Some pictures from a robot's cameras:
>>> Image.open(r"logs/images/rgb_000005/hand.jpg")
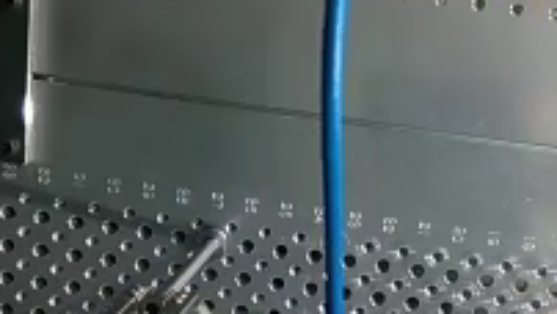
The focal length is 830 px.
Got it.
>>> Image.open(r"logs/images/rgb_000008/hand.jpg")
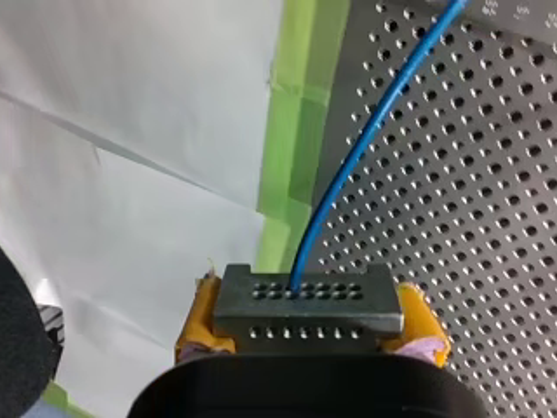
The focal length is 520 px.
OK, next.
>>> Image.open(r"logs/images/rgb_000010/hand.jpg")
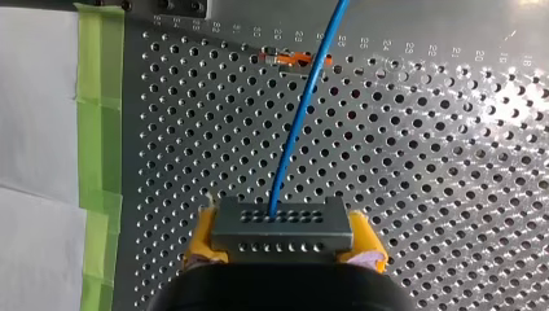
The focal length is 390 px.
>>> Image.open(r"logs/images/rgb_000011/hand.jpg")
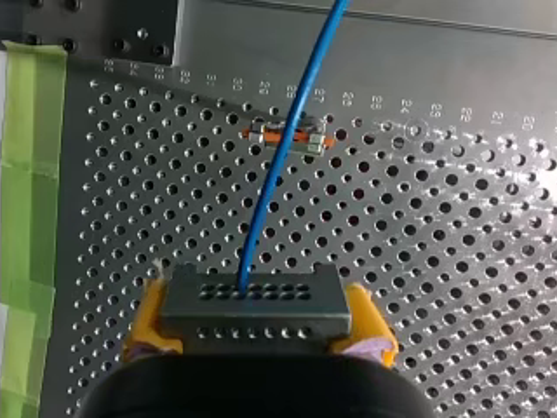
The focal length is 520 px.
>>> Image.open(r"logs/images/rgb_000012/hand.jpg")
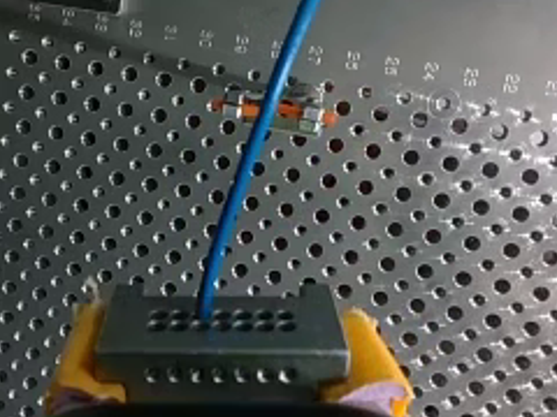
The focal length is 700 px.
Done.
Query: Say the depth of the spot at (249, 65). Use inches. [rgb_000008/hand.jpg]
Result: around 16.9 inches
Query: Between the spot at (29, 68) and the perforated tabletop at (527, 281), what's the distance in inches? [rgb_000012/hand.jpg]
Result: around 11.8 inches
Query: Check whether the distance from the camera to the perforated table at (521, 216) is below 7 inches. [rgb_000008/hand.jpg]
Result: no
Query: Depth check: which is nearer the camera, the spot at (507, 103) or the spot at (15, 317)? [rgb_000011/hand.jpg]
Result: the spot at (507, 103)
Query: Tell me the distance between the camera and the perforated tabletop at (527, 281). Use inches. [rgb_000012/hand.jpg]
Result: around 15.3 inches
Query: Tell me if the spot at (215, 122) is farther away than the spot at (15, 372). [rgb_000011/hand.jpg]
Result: no
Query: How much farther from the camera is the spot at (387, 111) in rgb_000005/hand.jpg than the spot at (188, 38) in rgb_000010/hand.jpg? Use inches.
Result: 3.1 inches
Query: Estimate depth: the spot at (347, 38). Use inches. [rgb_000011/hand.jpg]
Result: around 14.5 inches
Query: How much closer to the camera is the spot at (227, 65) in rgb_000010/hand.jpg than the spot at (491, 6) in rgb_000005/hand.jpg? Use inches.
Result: 2.5 inches
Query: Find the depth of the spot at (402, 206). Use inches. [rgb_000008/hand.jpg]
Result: around 16.6 inches
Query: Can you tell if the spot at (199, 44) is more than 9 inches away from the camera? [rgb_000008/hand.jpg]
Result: yes
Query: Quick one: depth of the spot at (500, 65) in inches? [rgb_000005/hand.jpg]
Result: around 17.6 inches
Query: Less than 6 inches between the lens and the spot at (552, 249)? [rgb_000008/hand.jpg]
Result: no
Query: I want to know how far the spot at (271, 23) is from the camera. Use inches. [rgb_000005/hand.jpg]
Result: around 18.1 inches
